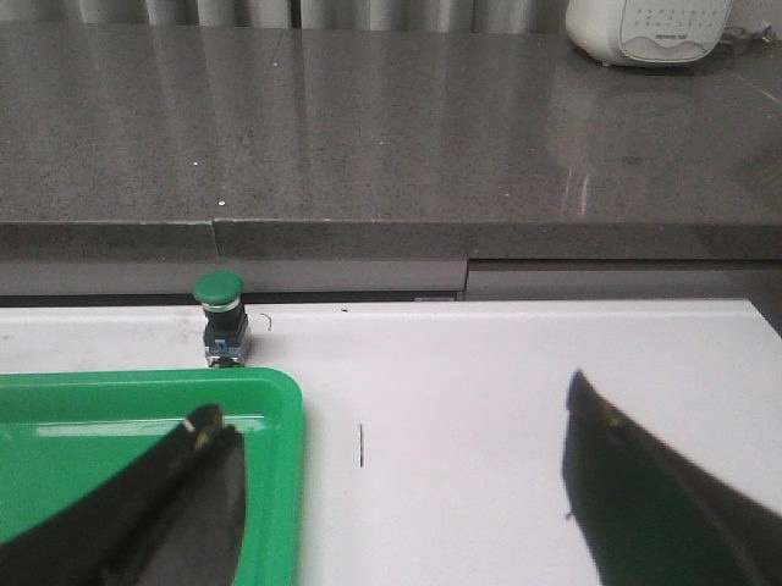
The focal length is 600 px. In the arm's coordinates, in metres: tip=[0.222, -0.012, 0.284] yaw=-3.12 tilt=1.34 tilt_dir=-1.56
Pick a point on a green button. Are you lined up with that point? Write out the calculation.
Green button: pixel (219, 293)
Spot straight below the gripper: below the image
Error right in the image ≈ -0.135 m
Error up in the image ≈ 0.303 m
Image right, in the arm's axes = (cos(yaw), sin(yaw)) = (cos(-3.12), sin(-3.12)) = (-1.000, -0.022)
Image up, in the arm's axes = (-sin(yaw), cos(yaw)) = (0.022, -1.000)
Move = error right × image right + error up × image up = -0.135 × (-1.000, -0.022) + 0.303 × (0.022, -1.000) = (0.142, -0.300) m
Goal = tip + move = (0.222, -0.012) + (0.142, -0.300) = (0.364, -0.312) m
Length of the move = √(0.142² + (-0.300)²) = 0.332 m
Lined up (within 0.02 m)? 0.332 ≥ 0.02, so no
